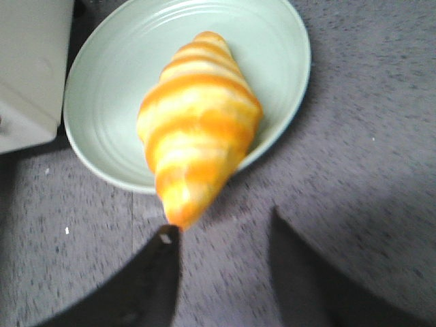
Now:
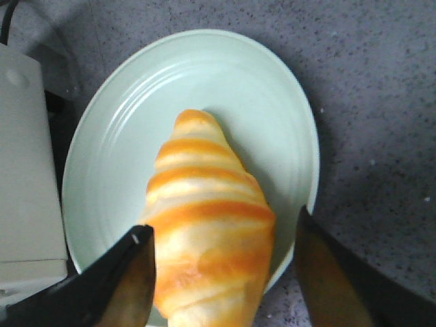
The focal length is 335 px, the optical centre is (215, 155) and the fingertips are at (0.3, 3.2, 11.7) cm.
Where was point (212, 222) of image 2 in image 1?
[221, 89]
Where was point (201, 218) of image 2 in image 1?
[214, 84]
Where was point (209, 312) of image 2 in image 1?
[198, 154]
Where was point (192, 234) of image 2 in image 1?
[203, 93]
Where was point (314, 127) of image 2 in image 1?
[307, 68]
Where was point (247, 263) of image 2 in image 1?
[236, 132]
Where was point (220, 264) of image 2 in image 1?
[217, 122]
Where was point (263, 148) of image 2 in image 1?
[260, 80]
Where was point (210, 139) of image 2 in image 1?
[225, 50]
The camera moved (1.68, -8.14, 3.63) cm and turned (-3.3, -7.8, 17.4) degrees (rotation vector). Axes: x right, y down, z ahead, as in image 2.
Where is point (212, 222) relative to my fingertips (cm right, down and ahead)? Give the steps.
Match in image 1: (221, 89)
Lens distortion: small
With the camera's turn undone = (221, 89) rotated by (3.3, 7.8, -17.4) degrees = (243, 63)
Disparity in y = 63 - 222 = -159 px
Pixels from centre = 63 - 155 = -92 px
Depth = (focal length · move down - pixels from centre · move ahead) / disparity = (335 · (-8.14) - (-92) · 3.63) / (-159) = (-2726.9 - (-333.96)) / (-159) = -2392.94 / (-159) = 15.0 cm
Right of the camera = (x - centre x) · depth / focal length = (212 - 215) · 15.0 / 335 = -0.1 cm
Down from the camera = (y - centre y) · depth / focal length = (222 - 155) · 15.0 / 335 = 3.0 cm
From the fingertips = (right, down, depth) - fingertips = (-0.1, 3.0, 15.0) - (0.3, 3.2, 11.7) = (-0.4, -0.2, 3.3) cm
Would the fingertips close on that exact spot? no
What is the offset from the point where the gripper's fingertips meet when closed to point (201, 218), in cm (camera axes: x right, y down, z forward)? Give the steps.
Match in image 1: (214, 84)
Lens distortion: small
With the camera's turn undone = (214, 84) rotated by (3.3, 7.8, -17.4) degrees = (235, 60)
Disparity in y = 60 - 218 = -158 px
Pixels from centre = 60 - 155 = -95 px
Depth = (focal length · move down - pixels from centre · move ahead) / disparity = (335 · (-8.14) - (-95) · 3.63) / (-158) = (-2726.9 - (-344.85)) / (-158) = -2382.05 / (-158) = 15.1 cm
Right of the camera = (x - centre x) · depth / focal length = (201 - 215) · 15.1 / 335 = -0.6 cm
Down from the camera = (y - centre y) · depth / focal length = (218 - 155) · 15.1 / 335 = 2.8 cm
From the fingertips = (right, down, depth) - fingertips = (-0.6, 2.8, 15.1) - (0.3, 3.2, 11.7) = (-0.9, -0.4, 3.4) cm
Would the fingertips close on that exact spot? no
